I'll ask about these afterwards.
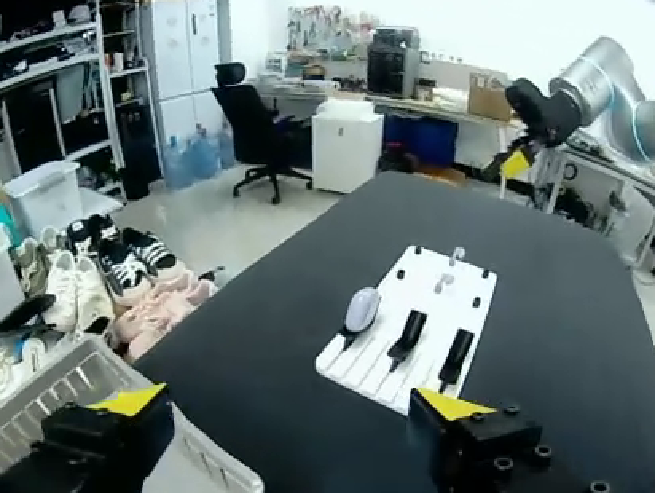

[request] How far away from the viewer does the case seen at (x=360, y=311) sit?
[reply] 1.2 ft
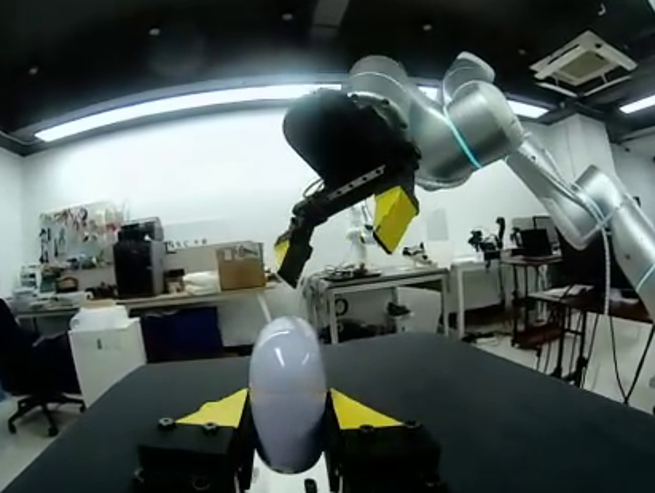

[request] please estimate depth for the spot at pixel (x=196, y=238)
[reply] 9.8 ft
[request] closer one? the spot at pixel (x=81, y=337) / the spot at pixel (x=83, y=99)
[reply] the spot at pixel (x=81, y=337)
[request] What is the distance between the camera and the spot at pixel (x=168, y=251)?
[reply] 9.3 ft
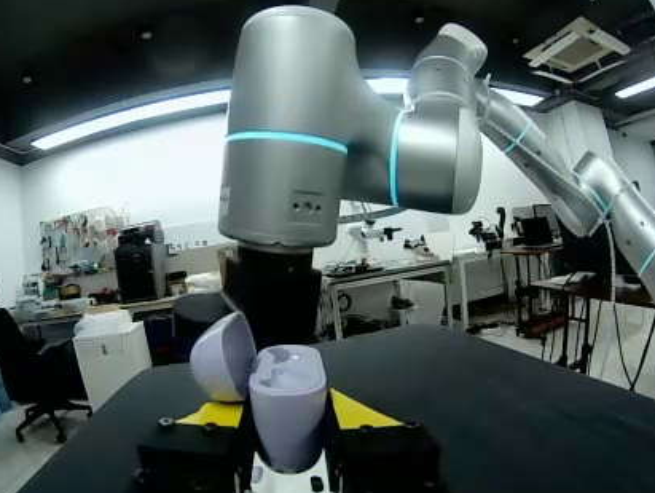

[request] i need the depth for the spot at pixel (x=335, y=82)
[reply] 0.7 ft
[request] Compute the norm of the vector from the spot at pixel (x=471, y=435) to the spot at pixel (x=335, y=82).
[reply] 1.1 ft
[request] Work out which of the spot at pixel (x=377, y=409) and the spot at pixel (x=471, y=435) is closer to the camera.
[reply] the spot at pixel (x=471, y=435)
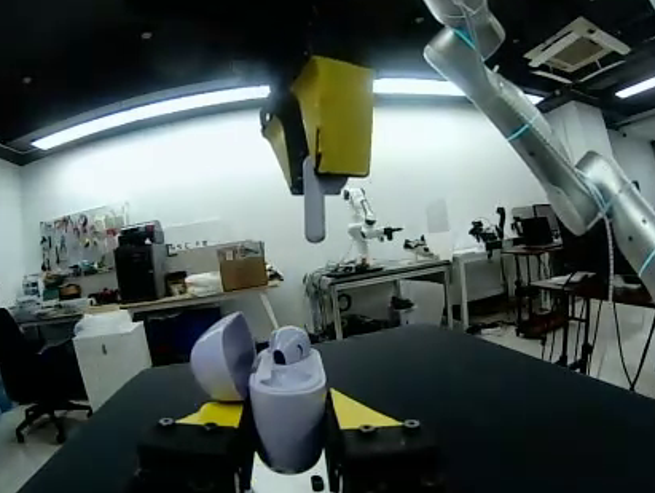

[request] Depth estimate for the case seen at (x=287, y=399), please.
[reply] 0.3 ft
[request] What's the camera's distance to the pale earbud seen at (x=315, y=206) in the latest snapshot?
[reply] 0.4 ft
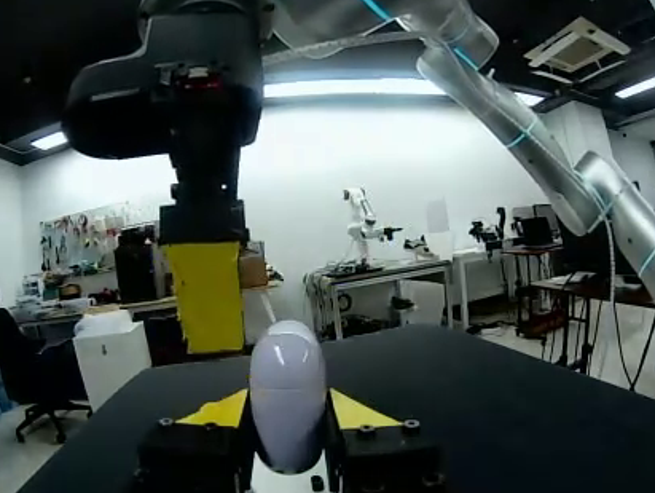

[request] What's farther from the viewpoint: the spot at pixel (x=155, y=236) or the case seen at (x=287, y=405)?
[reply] the spot at pixel (x=155, y=236)
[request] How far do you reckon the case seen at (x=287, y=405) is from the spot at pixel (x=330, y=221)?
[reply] 10.2 ft
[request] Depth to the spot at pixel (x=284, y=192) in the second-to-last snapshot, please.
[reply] 10.3 ft
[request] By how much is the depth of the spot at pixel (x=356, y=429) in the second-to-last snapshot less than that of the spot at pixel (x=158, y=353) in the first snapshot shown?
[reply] 0.9 ft
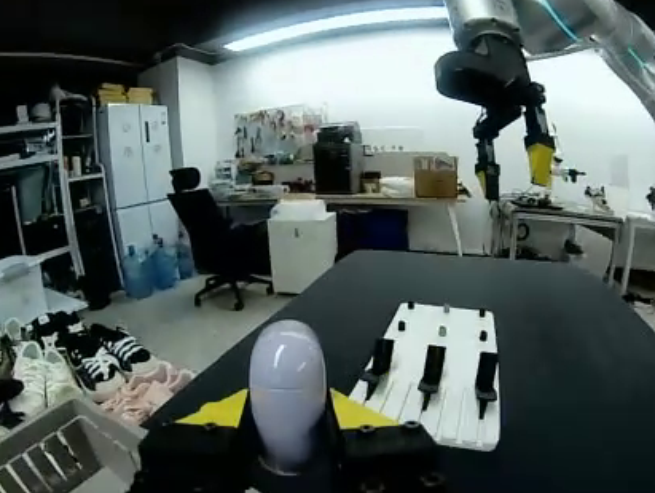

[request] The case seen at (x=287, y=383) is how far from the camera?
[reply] 0.3 ft
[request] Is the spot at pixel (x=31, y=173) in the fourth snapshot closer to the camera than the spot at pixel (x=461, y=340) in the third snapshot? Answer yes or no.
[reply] no
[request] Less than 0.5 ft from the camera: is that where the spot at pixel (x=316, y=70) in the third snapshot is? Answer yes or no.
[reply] no
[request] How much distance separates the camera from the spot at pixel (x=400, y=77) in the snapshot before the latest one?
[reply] 9.3 ft
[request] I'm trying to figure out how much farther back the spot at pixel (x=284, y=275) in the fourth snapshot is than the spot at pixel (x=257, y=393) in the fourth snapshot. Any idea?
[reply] 9.8 ft
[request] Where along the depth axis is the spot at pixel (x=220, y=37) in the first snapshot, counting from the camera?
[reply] 10.1 ft
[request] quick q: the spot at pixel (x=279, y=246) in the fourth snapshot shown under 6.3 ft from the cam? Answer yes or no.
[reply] no
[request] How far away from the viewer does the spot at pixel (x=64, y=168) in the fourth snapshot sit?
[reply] 9.2 ft
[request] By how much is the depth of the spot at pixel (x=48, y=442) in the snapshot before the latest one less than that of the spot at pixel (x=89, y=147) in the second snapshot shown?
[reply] 5.1 ft
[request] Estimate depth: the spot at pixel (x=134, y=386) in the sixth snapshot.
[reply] 1.9 ft
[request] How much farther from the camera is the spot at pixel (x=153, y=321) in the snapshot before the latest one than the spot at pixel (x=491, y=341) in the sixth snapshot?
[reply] 6.8 ft
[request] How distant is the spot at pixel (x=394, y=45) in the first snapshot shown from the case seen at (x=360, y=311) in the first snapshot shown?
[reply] 9.3 ft
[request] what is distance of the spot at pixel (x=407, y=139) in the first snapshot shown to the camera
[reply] 9.4 ft
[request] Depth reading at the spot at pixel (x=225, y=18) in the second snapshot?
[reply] 8.2 ft
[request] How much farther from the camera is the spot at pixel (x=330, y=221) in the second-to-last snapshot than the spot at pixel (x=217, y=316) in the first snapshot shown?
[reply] 9.1 ft
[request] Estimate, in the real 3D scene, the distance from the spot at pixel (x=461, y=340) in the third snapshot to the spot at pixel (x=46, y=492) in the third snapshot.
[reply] 2.3 ft
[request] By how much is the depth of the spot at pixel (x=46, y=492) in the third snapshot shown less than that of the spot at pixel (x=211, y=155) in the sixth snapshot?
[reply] 12.0 ft
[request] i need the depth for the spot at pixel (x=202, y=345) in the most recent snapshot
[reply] 6.3 ft
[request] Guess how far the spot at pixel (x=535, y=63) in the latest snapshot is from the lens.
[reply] 8.1 ft
